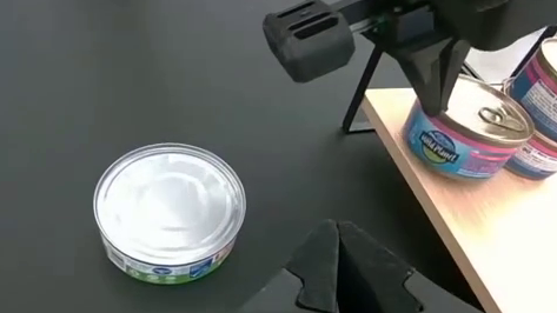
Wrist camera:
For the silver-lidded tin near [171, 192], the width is 3 inches.
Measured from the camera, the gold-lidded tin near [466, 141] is 10 inches away.
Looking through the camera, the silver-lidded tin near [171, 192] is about 9 inches away.
